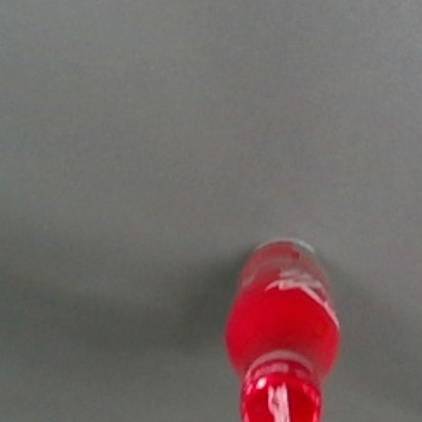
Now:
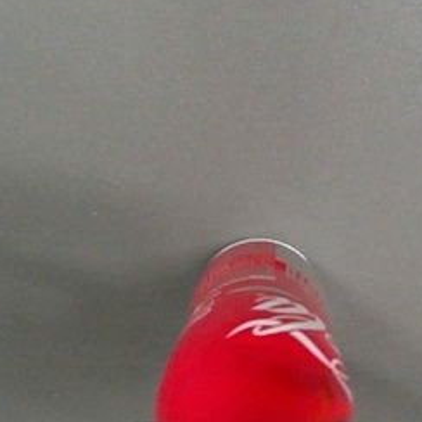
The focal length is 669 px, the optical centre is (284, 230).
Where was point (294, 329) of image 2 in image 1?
[303, 286]
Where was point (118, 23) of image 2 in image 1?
[178, 98]
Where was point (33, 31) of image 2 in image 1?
[121, 107]
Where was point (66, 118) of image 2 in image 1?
[145, 164]
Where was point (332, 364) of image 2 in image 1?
[335, 304]
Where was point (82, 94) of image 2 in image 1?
[155, 147]
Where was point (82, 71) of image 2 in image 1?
[155, 132]
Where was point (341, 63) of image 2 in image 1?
[330, 116]
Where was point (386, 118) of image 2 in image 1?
[363, 152]
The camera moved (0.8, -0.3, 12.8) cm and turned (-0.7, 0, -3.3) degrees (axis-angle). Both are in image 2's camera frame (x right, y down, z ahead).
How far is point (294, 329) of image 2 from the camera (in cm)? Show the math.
Match in image 1: (303, 286)
Lens distortion: small
Corrected for the turn = (303, 286) rotated by (0.7, 0, 3.3) degrees = (300, 279)
Parallax in y = 279 − 329 = -50 px
Pixels from centre = 279 − 230 = 49 px
Depth = (focal length × move down − pixels from centre × move ahead) / parallax = (669 × (-0.3) − 49 × 12.8) / (-50) = (-200.7 − 627.2) / (-50) = -827.9 / (-50) = 16.6 cm
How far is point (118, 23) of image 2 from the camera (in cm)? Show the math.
Match in image 1: (178, 98)
Lens distortion: small
Corrected for the turn = (178, 98) rotated by (0.7, 0, 3.3) degrees = (186, 84)
Parallax in x = 186 − 118 = 68 px
Pixels from centre = 186 − 284 = -98 px
Depth = (focal length × move right − pixels from centre × move ahead) / parallax = (669 × 0.8 − (-98) × 12.8) / 68 = (535.2 − (-1254.4)) / 68 = 1789.6 / 68 = 26.3 cm
